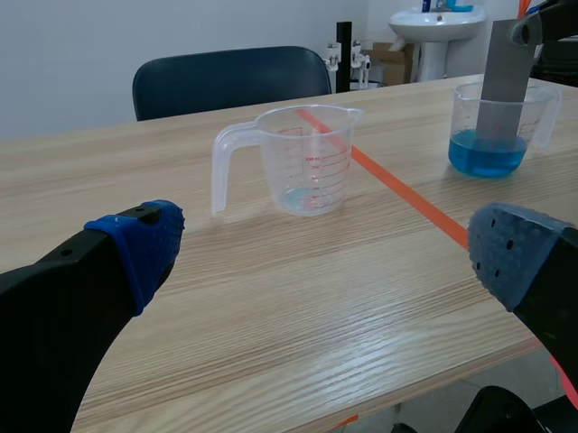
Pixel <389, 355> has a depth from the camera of 21.2cm.
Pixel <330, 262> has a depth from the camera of 28.8cm.
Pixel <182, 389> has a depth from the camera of 20.0cm.
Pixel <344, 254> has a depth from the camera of 29.5cm.
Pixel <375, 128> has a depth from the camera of 54.4cm.
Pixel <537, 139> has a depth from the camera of 46.2cm.
